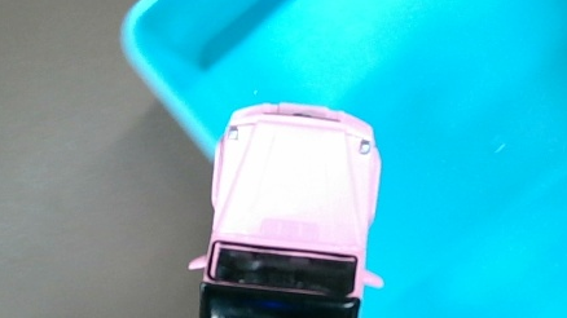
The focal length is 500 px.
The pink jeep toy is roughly 5 cm across.
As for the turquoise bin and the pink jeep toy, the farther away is the turquoise bin.
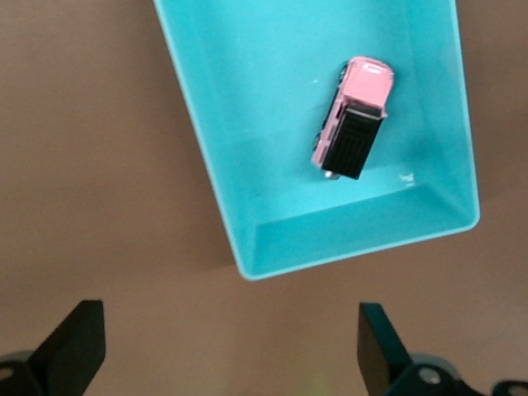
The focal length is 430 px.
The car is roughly 5 cm across.
